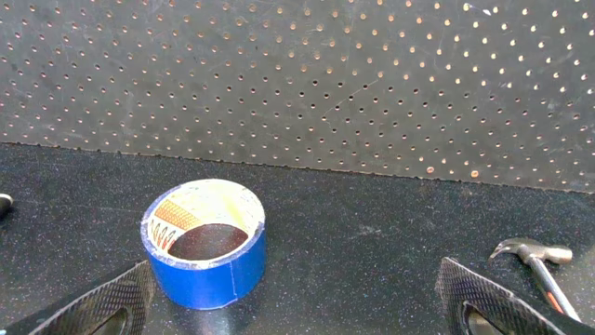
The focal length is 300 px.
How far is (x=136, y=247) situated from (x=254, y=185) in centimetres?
12.8

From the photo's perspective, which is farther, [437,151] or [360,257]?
[437,151]

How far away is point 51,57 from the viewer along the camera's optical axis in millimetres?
327

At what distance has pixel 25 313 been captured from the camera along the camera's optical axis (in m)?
0.22

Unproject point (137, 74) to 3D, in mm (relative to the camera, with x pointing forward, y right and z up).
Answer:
(328, -175, 104)

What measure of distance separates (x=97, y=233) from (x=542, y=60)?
442mm

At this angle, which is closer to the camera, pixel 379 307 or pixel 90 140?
pixel 379 307

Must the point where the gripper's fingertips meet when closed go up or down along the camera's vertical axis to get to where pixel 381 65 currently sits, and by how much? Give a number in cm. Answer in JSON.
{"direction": "up", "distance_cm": 13.1}

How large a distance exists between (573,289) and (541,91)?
18.1 cm

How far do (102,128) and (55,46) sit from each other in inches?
3.82

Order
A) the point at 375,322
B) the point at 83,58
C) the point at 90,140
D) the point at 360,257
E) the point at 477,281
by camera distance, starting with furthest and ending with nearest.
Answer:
1. the point at 90,140
2. the point at 83,58
3. the point at 360,257
4. the point at 375,322
5. the point at 477,281

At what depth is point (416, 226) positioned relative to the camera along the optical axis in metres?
0.29

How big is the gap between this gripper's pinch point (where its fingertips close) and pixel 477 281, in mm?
50

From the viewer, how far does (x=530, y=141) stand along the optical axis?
323 millimetres

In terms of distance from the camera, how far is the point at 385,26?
275 millimetres

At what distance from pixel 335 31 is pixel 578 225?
31.3cm

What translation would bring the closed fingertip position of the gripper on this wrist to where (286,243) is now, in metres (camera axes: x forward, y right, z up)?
(0.177, -0.010, -0.037)

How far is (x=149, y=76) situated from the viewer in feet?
1.08

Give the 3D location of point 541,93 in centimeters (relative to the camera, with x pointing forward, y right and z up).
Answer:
(29.5, 23.9, 7.6)

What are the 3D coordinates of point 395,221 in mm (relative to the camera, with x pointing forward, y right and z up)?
(300, 97, -50)

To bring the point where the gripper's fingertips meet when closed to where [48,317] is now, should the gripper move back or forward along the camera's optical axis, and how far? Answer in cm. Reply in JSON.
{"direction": "back", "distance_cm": 3.7}

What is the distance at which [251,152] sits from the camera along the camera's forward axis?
1.200 ft

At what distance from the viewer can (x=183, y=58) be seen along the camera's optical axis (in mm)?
313

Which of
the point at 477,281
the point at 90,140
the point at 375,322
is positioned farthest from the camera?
the point at 90,140

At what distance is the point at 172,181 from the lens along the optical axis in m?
0.34

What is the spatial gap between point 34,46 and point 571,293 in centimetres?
56.0
